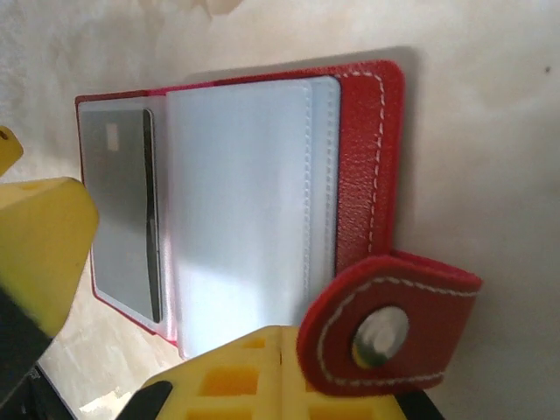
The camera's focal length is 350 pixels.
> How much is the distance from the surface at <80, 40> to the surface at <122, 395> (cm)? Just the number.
19.6
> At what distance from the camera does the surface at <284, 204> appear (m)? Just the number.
0.086
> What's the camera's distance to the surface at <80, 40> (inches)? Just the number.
6.6
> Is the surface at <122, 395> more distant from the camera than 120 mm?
yes
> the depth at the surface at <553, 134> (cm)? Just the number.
5.9
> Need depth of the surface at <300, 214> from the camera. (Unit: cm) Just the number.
8.3
